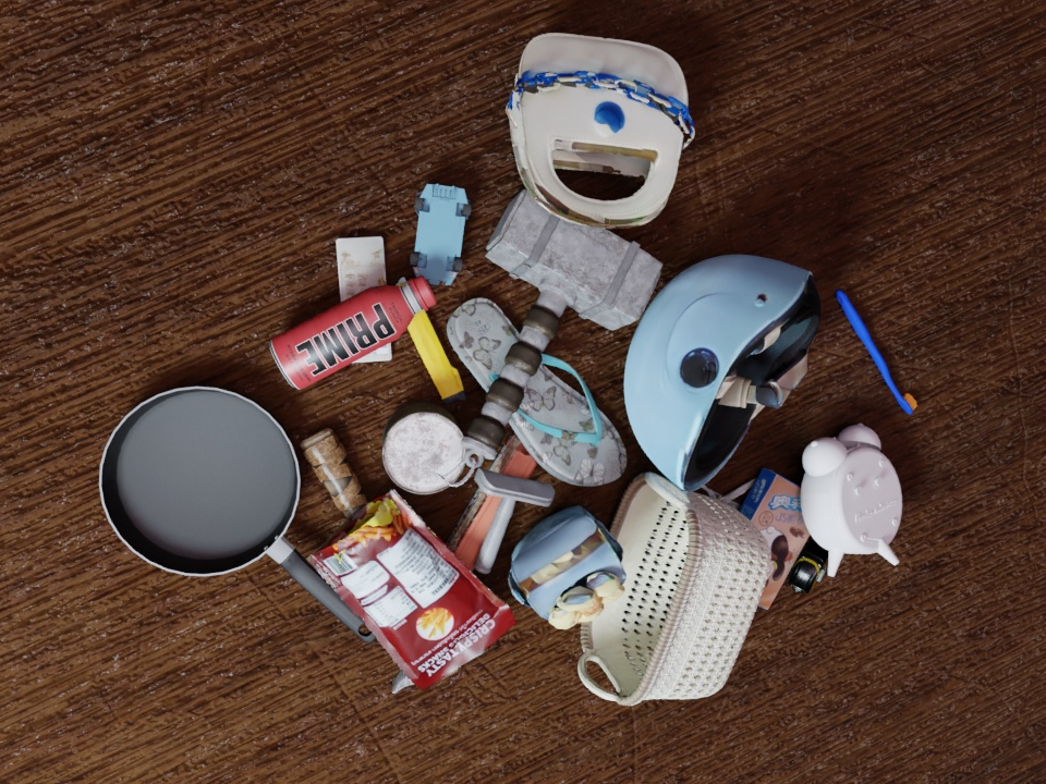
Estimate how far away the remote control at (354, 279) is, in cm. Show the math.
Opposite edges: (359, 236), (368, 362)
True span parallel to the image plane ~ 13.8 cm
Apparent span = sqrt((368 - 359)**2 + (362 - 236)**2) = 126 px
Focal length ~ 1000 px
Depth = focal length * true span / apparent span = 1000 * 13.8 / 126 = 109.5 cm
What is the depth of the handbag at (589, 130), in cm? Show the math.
Opposite edges: (600, 37), (600, 227)
True span parallel to the image plane ~ 19.7 cm
Apparent span = 227 - 37 = 190 px
Depth = focal length * true span / apparent span = 1000 * 19.7 / 190 = 103.7 cm
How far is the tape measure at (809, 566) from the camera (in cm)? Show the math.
Opposite edges: (821, 547), (796, 592)
True span parallel to the image plane ~ 6.2 cm
Apparent span = sqrt((821 - 796)**2 + (592 - 547)**2) = 51 px
Depth = focal length * true span / apparent span = 1000 * 6.2 / 51 = 121.6 cm
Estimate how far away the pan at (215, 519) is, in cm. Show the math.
Opposite edges: (118, 424), (372, 640)
True span parallel to the image plane ~ 36.2 cm
Apparent span = sqrt((372 - 118)**2 + (640 - 424)**2) = 333 px
Depth = focal length * true span / apparent span = 1000 * 36.2 / 333 = 108.7 cm
